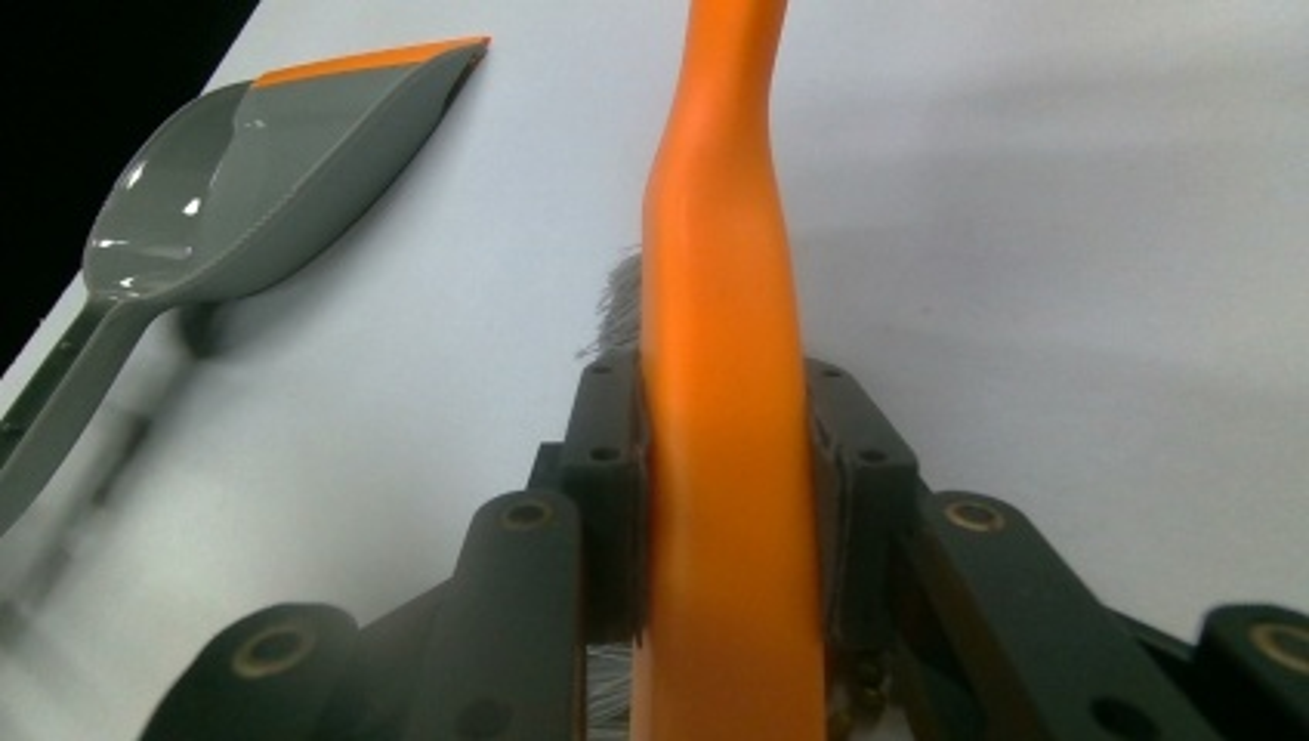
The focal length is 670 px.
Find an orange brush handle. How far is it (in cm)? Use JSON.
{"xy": [730, 656], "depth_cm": 7.4}
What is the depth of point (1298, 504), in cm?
9.6
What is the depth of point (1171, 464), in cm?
10.5
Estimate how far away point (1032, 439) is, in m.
0.115
